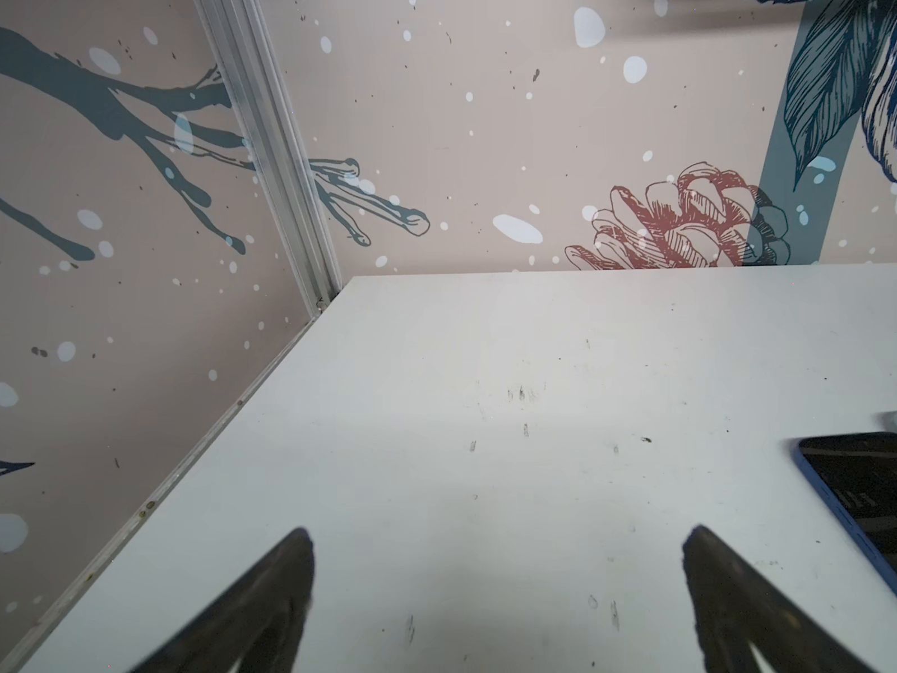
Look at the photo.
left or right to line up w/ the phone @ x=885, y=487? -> right
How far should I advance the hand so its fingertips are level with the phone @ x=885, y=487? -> 9.0cm
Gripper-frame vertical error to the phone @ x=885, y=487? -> 8.4cm down
